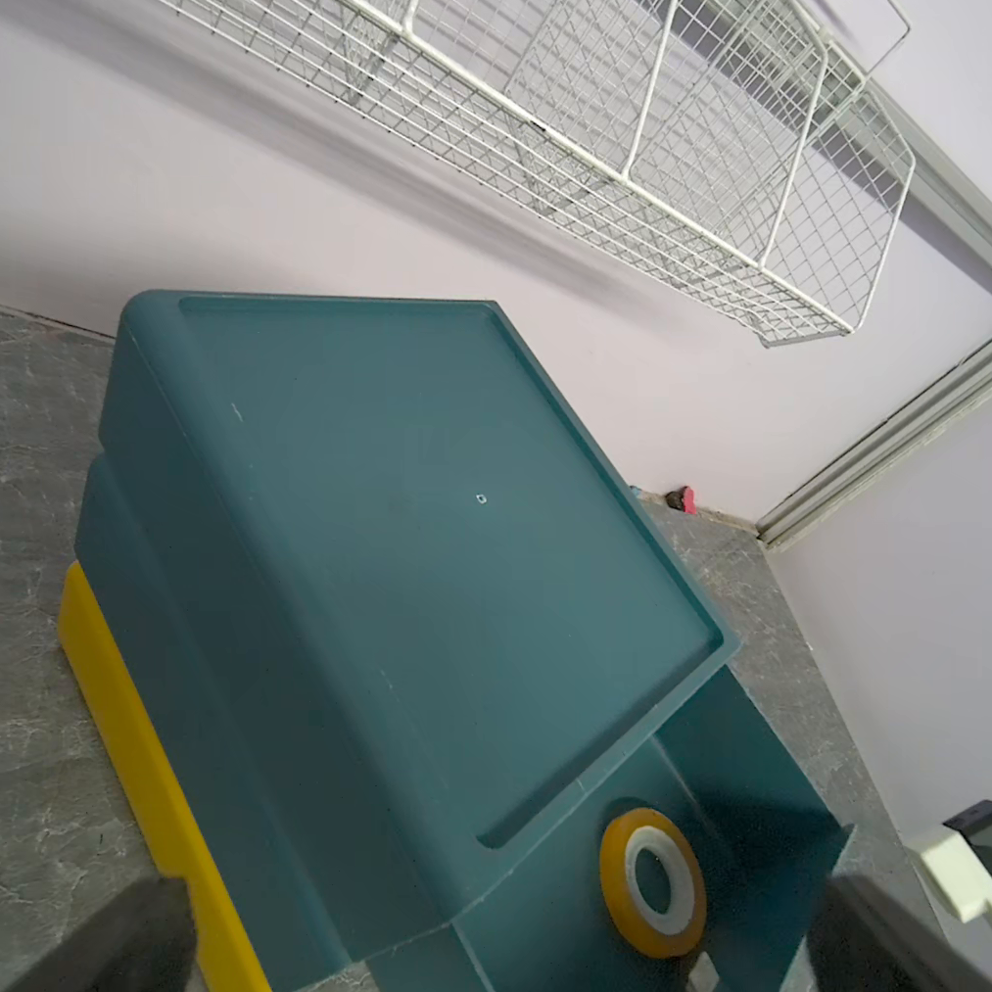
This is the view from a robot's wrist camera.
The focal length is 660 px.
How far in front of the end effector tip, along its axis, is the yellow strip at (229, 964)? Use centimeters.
Estimated 11.1 centimeters.
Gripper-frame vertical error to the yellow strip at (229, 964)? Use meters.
It's 0.190 meters down in the gripper's frame.
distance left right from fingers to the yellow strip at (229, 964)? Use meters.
Something like 0.111 meters left.
